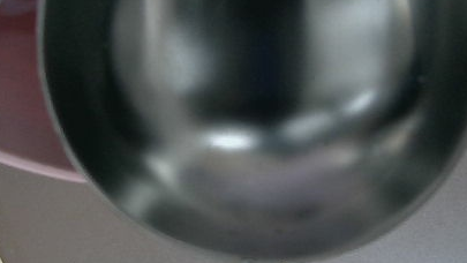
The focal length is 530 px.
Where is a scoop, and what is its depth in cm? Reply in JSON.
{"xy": [263, 57], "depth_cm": 12.3}
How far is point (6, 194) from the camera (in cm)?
25.9
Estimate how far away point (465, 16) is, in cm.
12.1
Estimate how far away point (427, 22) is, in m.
0.124
